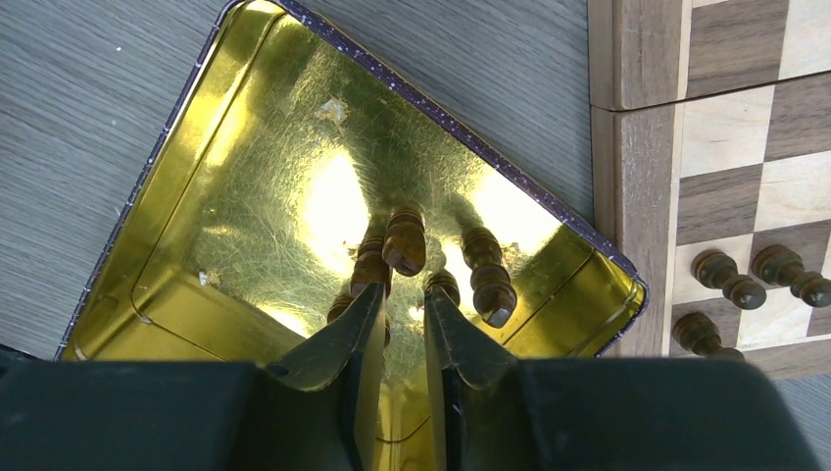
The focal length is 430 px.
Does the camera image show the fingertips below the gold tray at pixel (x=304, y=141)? yes
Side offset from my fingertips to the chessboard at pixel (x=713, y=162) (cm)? 11.8 centimetres to the right
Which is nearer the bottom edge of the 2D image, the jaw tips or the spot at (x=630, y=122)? the jaw tips
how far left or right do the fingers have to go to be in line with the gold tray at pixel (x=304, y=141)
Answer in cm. 4.1 centimetres to the left
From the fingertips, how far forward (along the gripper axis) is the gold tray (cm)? 6.3 centimetres
